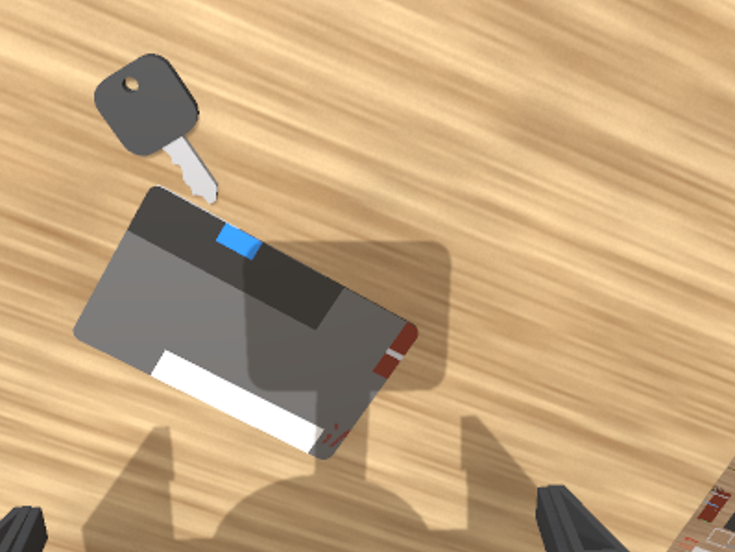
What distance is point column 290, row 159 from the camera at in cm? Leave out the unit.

22.5

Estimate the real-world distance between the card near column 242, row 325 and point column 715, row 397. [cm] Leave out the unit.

14.3

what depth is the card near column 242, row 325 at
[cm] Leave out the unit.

24.4

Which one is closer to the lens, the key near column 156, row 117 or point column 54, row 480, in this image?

key near column 156, row 117

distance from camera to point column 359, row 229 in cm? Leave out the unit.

23.4

